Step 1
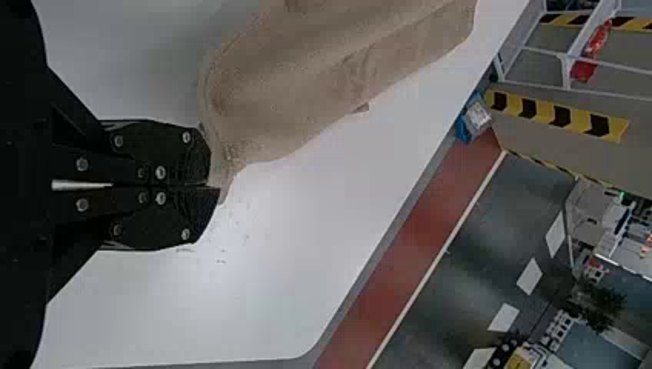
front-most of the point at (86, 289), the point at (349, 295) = point at (86, 289)
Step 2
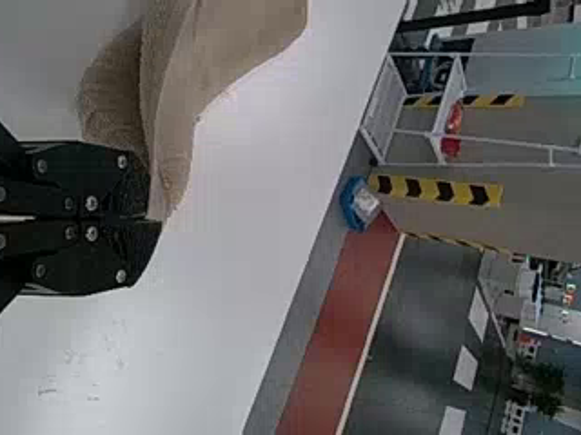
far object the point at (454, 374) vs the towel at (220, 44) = point at (454, 374)
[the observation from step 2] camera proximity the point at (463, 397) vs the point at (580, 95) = point at (580, 95)
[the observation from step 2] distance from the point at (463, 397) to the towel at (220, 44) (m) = 7.84
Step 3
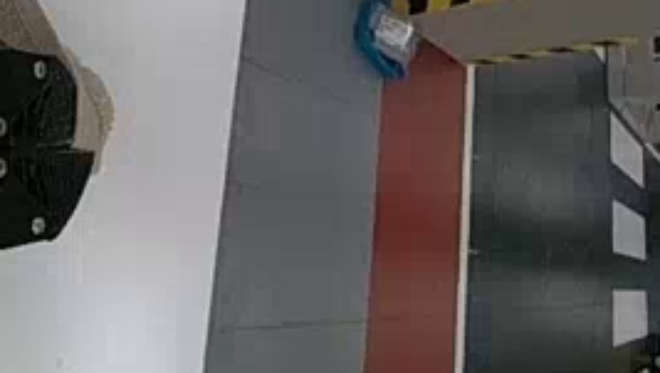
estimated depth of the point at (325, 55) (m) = 1.99
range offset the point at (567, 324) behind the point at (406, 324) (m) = 2.08
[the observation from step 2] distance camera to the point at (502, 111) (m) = 2.33
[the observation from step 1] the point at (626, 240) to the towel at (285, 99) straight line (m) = 13.03
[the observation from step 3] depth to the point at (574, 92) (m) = 5.03
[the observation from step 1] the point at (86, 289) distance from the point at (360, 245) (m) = 0.36
